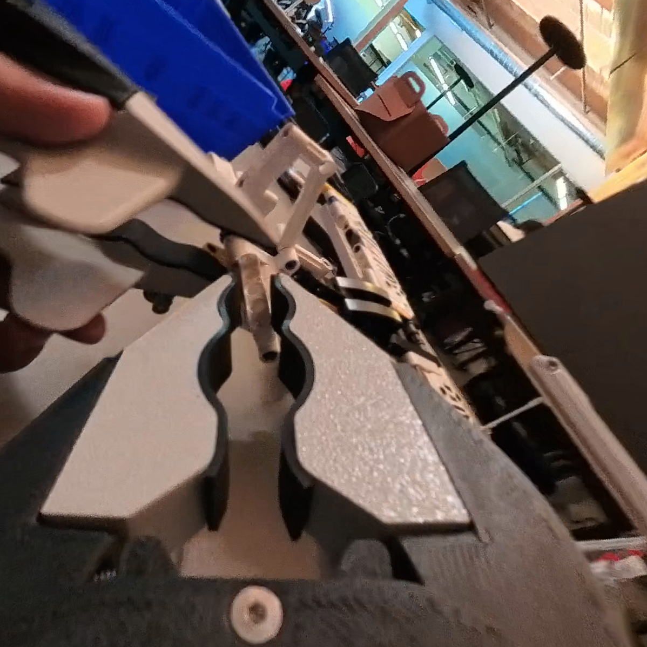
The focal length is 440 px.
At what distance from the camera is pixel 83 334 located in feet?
0.47

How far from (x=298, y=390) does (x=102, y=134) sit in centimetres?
9.3

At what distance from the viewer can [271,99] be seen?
383 millimetres

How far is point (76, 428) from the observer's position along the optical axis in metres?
0.07

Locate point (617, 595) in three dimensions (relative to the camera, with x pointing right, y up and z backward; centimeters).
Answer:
(234.4, -225.5, -409.2)

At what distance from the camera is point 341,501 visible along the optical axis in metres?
0.07

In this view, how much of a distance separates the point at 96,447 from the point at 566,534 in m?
0.07

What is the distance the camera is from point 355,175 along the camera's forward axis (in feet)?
2.47

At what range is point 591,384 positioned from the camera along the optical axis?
1.518 feet

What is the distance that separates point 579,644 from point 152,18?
35.0 centimetres

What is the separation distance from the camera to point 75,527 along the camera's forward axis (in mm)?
59

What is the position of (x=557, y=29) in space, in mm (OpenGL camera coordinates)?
(1346, 1758, -2826)

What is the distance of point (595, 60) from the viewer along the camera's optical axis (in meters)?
5.42

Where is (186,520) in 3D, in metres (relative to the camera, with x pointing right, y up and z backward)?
(-0.023, -0.032, -0.068)

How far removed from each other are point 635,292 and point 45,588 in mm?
555

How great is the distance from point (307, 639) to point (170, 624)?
0.050ft

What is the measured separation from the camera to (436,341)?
425.1cm
